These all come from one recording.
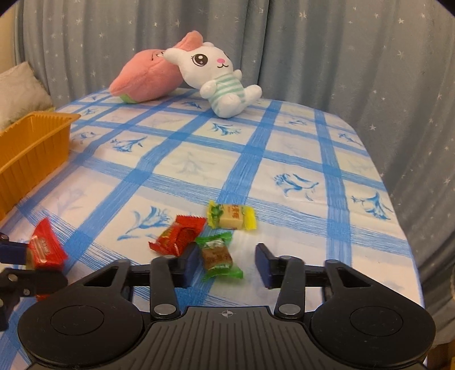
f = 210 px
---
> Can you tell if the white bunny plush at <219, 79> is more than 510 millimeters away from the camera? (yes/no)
No.
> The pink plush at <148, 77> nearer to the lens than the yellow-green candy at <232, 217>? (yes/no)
No.
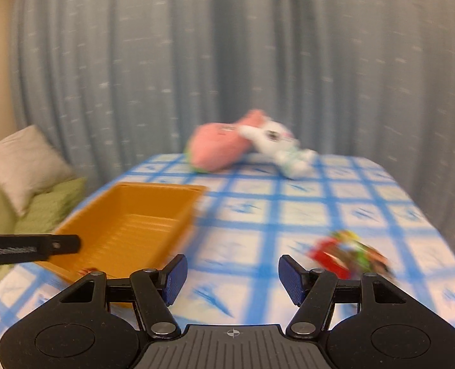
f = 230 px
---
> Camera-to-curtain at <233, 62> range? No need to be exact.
812 millimeters.
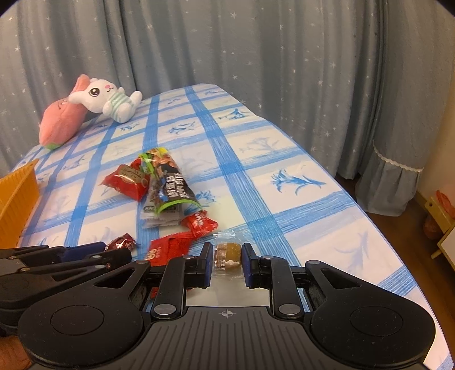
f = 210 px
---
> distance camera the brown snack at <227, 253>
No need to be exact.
151 millimeters.
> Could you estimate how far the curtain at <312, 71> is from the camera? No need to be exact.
813 millimeters.
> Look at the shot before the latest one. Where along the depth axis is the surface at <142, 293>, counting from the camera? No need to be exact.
72 millimeters.
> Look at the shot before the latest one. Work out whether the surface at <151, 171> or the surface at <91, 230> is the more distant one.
The surface at <151, 171>.
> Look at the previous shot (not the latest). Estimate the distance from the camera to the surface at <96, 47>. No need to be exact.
798 millimeters.
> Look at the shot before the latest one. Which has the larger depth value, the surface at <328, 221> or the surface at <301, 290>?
The surface at <328, 221>.
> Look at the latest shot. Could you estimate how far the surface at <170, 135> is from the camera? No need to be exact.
381 millimeters.
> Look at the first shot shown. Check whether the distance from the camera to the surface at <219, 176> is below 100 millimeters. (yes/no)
No.
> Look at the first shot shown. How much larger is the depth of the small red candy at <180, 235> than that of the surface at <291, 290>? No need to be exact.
95 millimeters.
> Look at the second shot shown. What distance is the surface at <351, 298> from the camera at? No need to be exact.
73 millimeters.
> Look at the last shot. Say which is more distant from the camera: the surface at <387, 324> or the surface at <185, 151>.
The surface at <185, 151>.
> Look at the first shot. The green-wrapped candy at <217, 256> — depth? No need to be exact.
153 millimeters.
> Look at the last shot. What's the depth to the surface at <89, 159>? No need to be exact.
365 millimeters.
